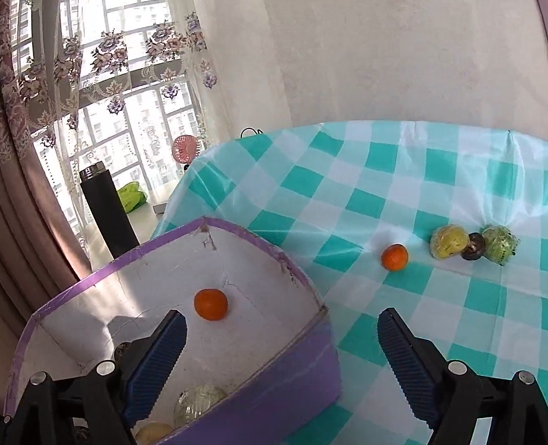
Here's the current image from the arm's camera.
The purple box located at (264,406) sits 0.140 meters from the camera.
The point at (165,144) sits 1.085 meters from the camera.
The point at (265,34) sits 0.720 meters from the camera.
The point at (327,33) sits 0.797 meters from the camera.
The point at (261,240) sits 0.260 meters from the camera.
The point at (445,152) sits 0.377 meters from the camera.
